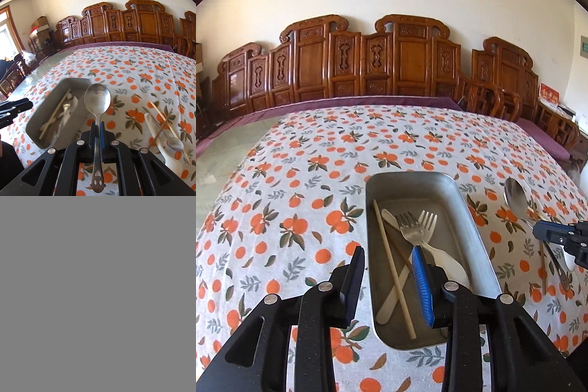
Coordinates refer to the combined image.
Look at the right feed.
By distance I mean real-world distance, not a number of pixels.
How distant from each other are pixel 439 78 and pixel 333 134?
1056mm

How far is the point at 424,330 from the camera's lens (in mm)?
157

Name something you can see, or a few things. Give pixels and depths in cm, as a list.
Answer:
- metal tray [452,223]: 25.7 cm

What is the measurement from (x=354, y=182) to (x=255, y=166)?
10.45 inches

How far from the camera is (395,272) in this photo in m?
0.20

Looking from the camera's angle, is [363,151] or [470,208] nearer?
[470,208]

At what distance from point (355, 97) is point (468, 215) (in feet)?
3.75

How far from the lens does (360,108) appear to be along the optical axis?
0.60 m

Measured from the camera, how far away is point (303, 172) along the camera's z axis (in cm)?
33.1

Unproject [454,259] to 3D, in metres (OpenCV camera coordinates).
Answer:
(0.075, 0.075, 0.204)

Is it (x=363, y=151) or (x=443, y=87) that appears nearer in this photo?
(x=363, y=151)

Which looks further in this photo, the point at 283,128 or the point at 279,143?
the point at 283,128

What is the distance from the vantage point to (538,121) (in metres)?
1.15

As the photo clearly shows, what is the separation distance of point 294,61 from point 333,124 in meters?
1.04

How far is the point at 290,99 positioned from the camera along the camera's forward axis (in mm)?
1085

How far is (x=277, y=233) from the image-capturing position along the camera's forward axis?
231 mm

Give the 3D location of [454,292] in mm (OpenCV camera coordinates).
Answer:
(28, 42, 71)

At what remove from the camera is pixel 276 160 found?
0.36m
